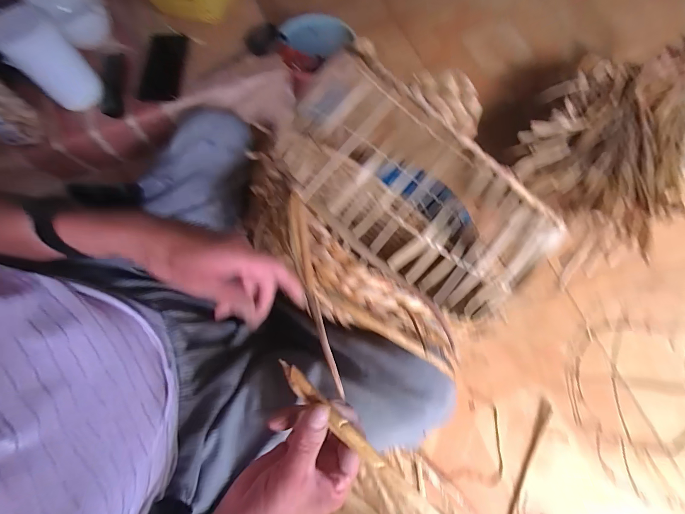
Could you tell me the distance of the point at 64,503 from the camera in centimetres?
21.8

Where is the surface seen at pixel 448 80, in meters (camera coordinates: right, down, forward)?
(0.120, -0.201, 0.361)

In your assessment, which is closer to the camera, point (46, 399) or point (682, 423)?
point (46, 399)

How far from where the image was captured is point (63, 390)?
0.26 m

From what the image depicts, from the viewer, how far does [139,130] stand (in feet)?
1.96

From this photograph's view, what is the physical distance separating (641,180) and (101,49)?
1.20 metres

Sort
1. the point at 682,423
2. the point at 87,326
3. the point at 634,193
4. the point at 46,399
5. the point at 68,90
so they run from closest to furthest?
1. the point at 46,399
2. the point at 87,326
3. the point at 68,90
4. the point at 634,193
5. the point at 682,423

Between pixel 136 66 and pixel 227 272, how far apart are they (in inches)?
21.55

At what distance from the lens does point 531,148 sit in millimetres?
804

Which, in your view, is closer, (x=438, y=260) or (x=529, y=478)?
(x=438, y=260)

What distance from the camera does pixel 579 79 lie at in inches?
34.41

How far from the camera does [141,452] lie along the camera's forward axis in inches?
11.05

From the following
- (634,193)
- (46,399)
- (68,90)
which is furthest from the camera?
(634,193)

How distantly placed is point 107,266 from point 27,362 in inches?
8.17

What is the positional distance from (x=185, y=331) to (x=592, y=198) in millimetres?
866

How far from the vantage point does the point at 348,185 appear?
397 mm

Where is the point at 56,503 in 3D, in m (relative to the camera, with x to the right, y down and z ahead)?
(-0.193, 0.166, 0.215)

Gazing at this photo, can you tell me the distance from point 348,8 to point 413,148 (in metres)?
1.04

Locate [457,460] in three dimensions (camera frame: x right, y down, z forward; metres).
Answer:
(0.289, 0.511, 0.801)

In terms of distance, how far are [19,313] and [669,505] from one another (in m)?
1.15

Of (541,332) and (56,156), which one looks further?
(541,332)

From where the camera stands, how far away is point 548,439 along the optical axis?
791mm

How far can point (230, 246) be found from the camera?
11.96 inches
